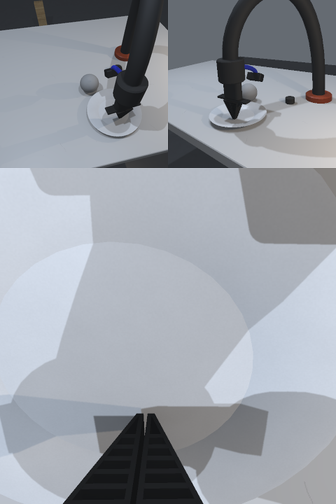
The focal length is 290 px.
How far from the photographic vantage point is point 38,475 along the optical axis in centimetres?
13.7

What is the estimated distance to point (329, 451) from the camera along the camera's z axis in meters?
0.142

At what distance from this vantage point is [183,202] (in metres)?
0.079

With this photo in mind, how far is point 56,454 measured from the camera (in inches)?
5.34

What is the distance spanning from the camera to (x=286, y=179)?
0.073 metres

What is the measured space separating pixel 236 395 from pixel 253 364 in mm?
17

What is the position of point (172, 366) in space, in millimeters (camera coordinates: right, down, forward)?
(2, 12, 114)

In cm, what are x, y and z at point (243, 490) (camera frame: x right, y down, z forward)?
(3.5, 7.3, 13.6)

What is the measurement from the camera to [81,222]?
0.085 meters

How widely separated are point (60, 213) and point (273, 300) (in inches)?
2.72

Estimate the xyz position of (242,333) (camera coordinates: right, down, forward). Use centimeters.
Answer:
(2.7, -0.1, 10.6)

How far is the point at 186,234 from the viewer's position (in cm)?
8.6

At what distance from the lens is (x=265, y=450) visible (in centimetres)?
12.6

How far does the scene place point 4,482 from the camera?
136 millimetres
